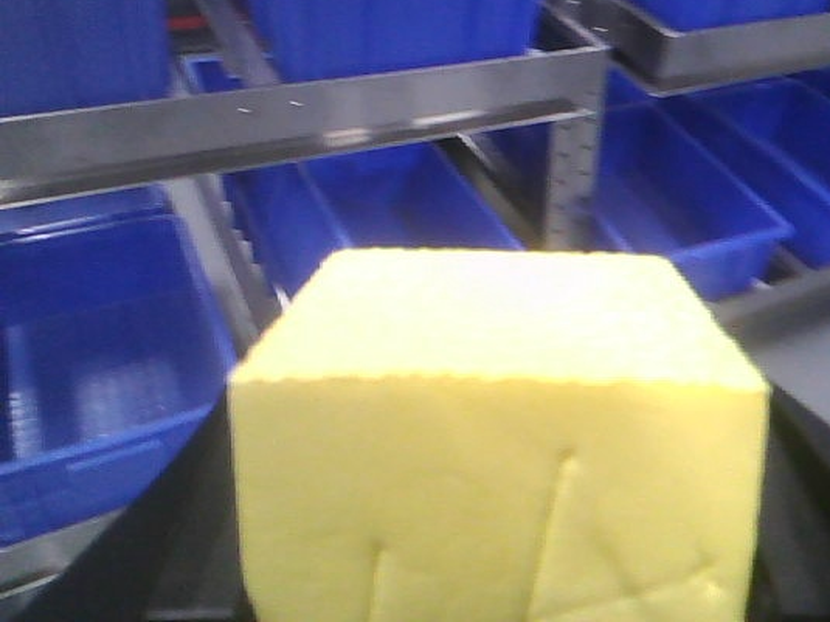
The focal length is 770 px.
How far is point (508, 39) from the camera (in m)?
1.026
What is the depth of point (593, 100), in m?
1.095
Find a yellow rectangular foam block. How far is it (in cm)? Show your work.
Position in the image: (497, 421)
Endpoints: (231, 435), (767, 435)
Size in the image = 767 − 231 = 536 px
Physical size ≈ 5.6 cm
Distance = focal length × physical size / size in the image = 770 × 5.6 / 536 = 8.0 cm
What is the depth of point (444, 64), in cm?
99.5
